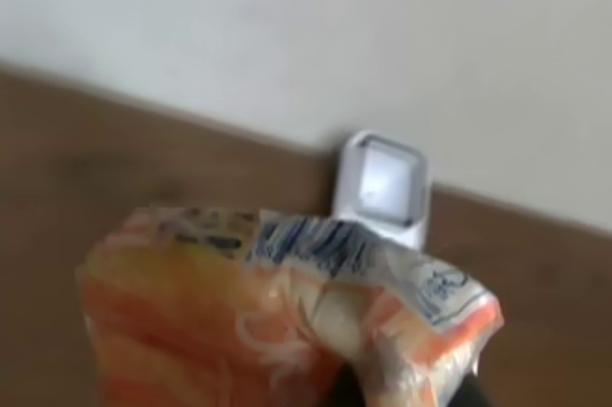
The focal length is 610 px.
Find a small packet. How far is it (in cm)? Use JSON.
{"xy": [236, 299], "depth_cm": 9.1}
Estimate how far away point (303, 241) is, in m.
0.097
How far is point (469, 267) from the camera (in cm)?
68.2
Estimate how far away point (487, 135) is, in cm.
67.2
